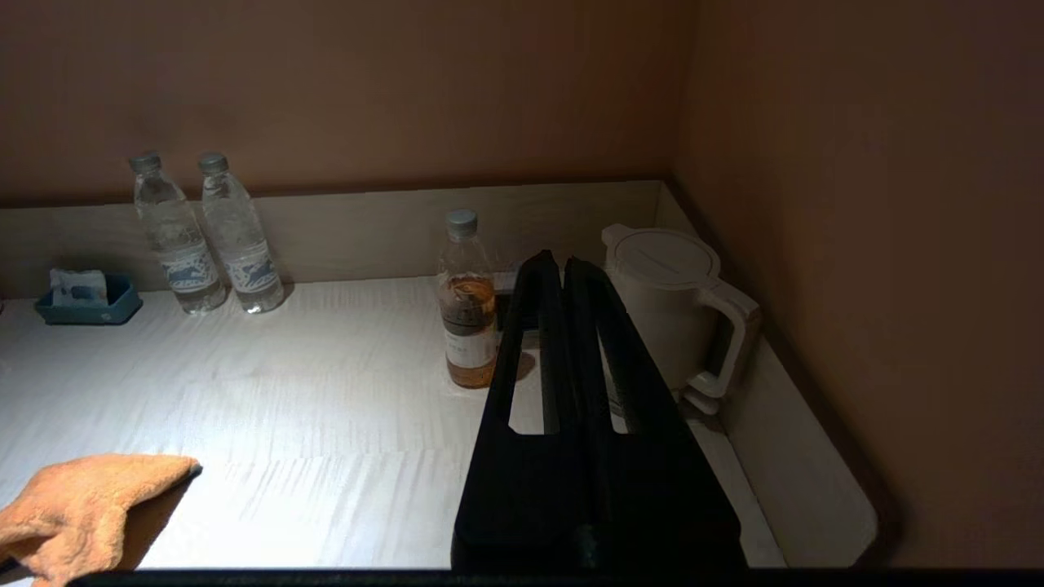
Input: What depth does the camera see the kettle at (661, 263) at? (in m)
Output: Around 0.537 metres.
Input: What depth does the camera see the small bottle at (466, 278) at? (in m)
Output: Around 0.555 metres.
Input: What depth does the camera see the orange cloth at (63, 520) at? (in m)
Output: Around 0.450 metres.
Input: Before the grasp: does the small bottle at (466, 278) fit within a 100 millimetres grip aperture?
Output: Yes.
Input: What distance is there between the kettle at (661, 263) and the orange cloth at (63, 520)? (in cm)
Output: Around 59.1 centimetres.
